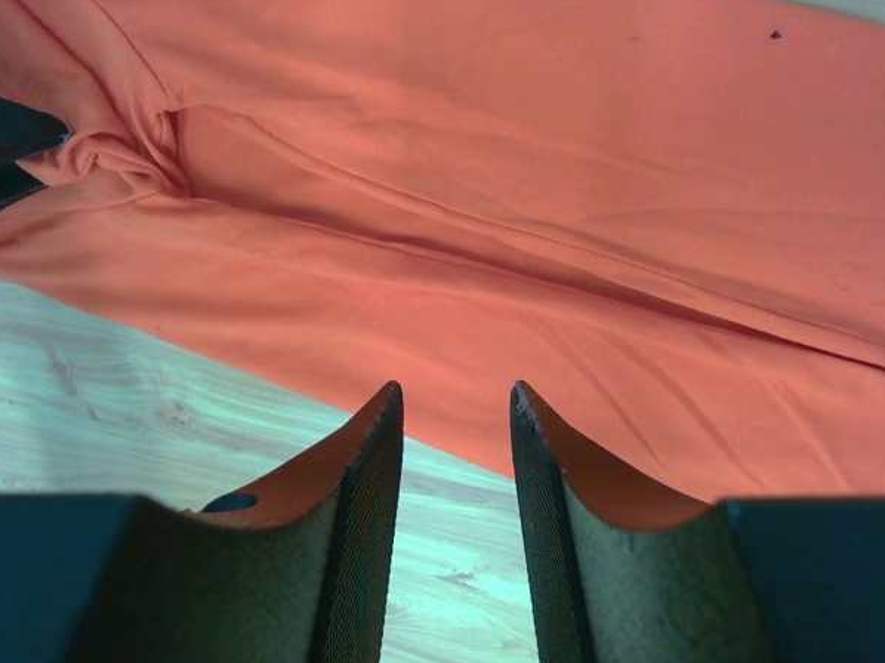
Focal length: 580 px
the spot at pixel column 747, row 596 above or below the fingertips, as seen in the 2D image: below
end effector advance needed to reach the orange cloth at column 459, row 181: 4.4in
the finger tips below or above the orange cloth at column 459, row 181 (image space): below
